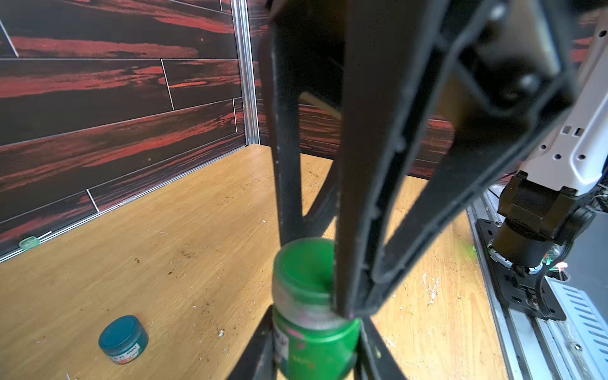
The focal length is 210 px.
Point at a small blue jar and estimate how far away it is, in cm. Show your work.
Position in the image: (123, 339)
Edge pixels: (111, 323), (136, 357)
Apparent size = sqrt((136 - 111)^2 + (357 - 323)^2) = 42 px
Physical size ≈ 4.4 cm
Depth = focal length * physical size / apparent size = 210 * 4.4 / 42 = 22.0 cm
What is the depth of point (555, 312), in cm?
28.3
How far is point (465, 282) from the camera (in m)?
0.33
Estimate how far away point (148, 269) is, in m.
0.33
